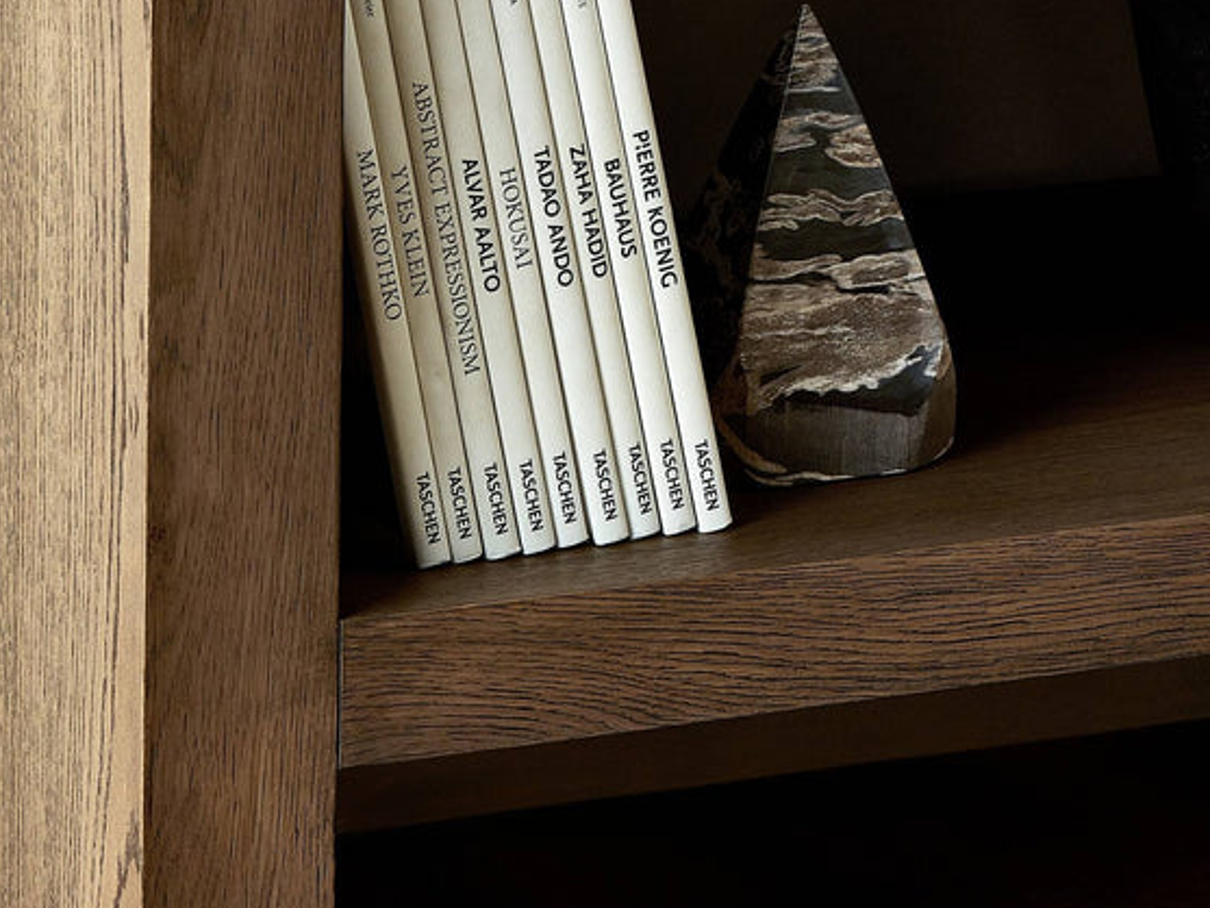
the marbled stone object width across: 0.3 feet
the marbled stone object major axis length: 0.6 feet
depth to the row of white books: 4.3 feet
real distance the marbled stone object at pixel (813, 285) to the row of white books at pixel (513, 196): 0.6 feet
